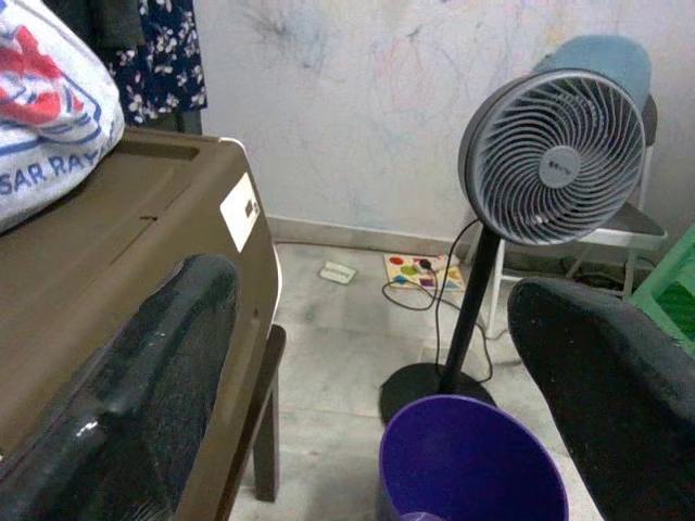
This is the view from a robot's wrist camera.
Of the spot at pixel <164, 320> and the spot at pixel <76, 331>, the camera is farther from the spot at pixel <76, 331>.
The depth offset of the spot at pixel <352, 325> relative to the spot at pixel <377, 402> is 0.22 m.
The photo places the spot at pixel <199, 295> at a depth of 0.08 m.
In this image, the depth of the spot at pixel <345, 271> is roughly 1.53 m.
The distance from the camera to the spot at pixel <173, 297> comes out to 0.07 m.
